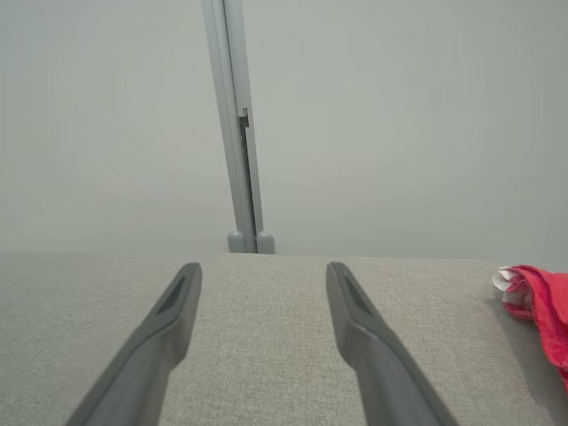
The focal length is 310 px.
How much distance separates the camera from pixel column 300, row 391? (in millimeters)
I'd say 186 mm.
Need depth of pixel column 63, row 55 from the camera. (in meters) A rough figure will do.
Its depth is about 0.61 m.
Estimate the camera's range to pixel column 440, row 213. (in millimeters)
I'd estimate 630 mm.
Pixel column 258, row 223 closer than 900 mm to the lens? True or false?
true
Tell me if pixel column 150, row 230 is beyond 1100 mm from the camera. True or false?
false
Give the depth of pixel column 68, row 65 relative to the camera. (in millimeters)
614 mm.
